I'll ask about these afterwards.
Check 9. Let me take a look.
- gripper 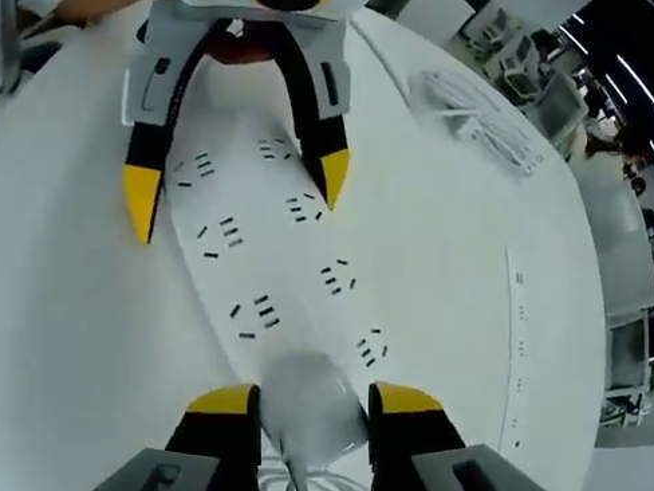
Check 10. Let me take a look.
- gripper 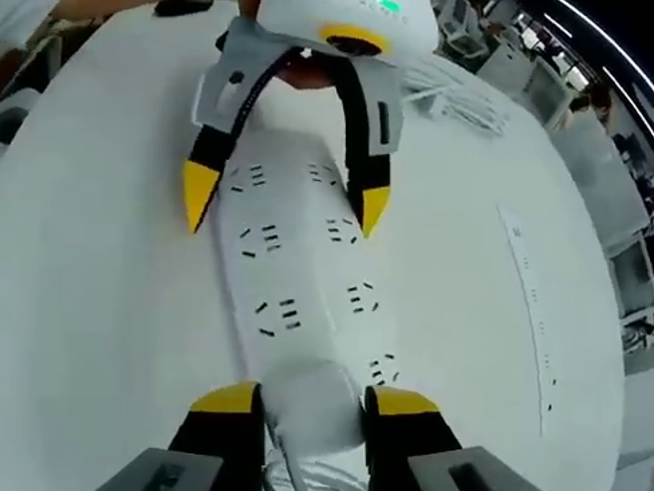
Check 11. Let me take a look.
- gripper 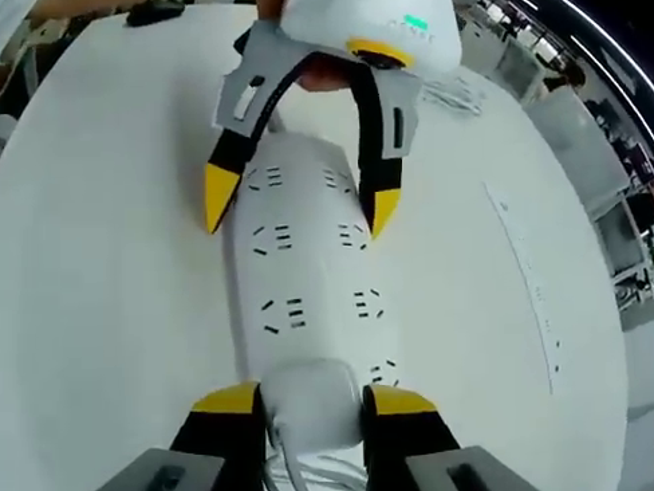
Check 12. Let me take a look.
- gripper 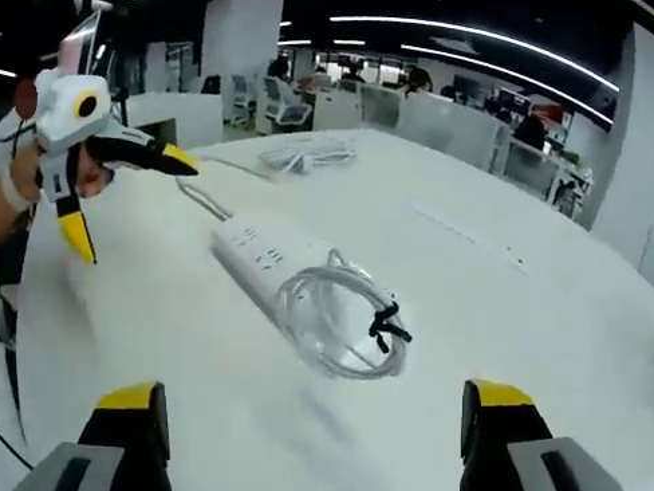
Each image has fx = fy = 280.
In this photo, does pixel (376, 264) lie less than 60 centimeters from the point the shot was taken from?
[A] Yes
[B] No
[A] Yes
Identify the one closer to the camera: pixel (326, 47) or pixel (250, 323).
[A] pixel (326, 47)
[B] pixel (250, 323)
[B] pixel (250, 323)
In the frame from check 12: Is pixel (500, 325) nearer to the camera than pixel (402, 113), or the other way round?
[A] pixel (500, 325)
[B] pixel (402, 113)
[A] pixel (500, 325)
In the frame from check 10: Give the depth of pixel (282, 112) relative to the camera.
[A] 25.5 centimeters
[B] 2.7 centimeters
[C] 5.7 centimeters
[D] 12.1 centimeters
[A] 25.5 centimeters
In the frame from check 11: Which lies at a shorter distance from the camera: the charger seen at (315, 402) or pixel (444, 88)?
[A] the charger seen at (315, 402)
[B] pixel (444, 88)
[A] the charger seen at (315, 402)
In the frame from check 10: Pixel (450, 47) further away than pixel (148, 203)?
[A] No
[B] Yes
[B] Yes
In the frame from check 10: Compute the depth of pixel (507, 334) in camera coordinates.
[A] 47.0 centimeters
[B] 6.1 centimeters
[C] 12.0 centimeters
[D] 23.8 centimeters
[D] 23.8 centimeters
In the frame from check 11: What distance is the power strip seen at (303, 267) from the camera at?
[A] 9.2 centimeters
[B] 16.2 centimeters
[B] 16.2 centimeters
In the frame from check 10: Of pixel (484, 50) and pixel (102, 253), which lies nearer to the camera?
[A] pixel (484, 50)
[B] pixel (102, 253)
[B] pixel (102, 253)
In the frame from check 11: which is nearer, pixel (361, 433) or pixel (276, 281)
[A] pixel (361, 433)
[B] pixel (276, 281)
[A] pixel (361, 433)
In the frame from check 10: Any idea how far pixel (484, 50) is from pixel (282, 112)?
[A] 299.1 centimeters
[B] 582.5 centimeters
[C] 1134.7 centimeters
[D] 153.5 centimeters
[A] 299.1 centimeters
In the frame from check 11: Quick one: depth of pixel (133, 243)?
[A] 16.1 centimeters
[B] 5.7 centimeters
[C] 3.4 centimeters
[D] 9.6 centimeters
[A] 16.1 centimeters
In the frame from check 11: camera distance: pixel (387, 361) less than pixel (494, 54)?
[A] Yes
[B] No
[A] Yes
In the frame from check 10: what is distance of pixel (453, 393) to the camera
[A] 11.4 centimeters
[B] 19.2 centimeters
[B] 19.2 centimeters
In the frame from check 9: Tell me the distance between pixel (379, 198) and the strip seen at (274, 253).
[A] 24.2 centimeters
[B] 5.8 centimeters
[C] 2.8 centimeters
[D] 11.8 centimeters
[D] 11.8 centimeters
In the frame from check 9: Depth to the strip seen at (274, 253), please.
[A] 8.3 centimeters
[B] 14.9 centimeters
[B] 14.9 centimeters
